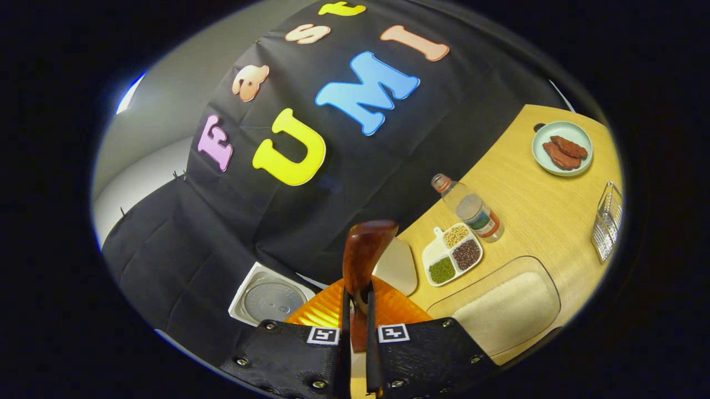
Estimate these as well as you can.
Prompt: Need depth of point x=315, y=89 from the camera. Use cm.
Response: Roughly 58.7 centimeters.

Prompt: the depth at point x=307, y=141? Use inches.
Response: Roughly 27.2 inches.

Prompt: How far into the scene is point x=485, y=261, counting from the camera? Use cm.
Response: Approximately 30.6 centimeters.

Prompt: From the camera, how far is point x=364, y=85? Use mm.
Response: 558 millimeters from the camera.

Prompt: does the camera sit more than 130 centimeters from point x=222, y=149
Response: no

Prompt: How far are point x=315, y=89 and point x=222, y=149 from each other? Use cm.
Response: roughly 63.4 centimeters

